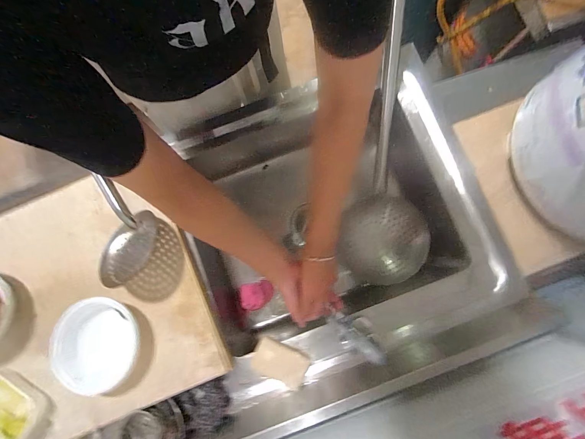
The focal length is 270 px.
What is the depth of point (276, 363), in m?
0.483
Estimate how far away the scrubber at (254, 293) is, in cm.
67.1
